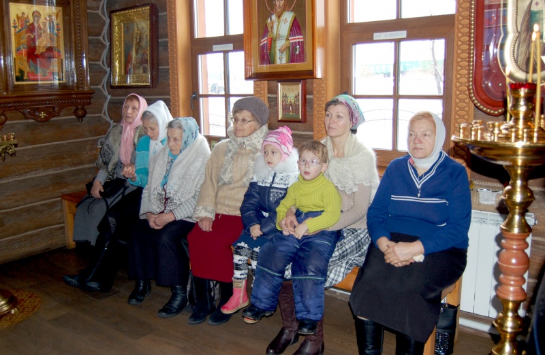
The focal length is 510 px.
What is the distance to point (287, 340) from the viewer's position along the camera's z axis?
8.98 feet

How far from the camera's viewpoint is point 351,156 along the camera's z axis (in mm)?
2883

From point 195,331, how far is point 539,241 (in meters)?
1.96

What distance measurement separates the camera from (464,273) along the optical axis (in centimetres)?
284

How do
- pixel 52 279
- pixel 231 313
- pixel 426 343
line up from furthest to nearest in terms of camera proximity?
pixel 52 279 > pixel 231 313 > pixel 426 343

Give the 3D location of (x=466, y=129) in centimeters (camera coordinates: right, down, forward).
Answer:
(84, -21, 222)

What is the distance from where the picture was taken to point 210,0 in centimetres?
426

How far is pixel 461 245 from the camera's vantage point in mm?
2496

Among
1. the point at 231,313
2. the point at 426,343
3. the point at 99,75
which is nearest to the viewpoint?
the point at 426,343

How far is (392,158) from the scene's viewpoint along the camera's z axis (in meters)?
3.35

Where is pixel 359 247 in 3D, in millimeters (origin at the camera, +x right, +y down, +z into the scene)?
(479, 385, 2826)

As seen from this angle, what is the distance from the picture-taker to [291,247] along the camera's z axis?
2664 mm

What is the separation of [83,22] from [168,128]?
1.69 metres

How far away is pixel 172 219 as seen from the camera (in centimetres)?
332

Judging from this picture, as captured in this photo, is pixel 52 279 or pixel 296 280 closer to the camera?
pixel 296 280

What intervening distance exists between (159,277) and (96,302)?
1.72 ft

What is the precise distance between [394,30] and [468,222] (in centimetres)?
139

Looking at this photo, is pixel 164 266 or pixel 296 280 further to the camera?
pixel 164 266

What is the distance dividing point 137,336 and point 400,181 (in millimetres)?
1701

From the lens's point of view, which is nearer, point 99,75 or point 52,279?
point 52,279

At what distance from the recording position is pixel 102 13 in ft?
15.2

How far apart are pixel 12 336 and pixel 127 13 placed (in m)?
2.83

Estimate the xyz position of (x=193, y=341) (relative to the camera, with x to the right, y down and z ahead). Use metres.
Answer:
(-0.44, 0.91, 2.83)
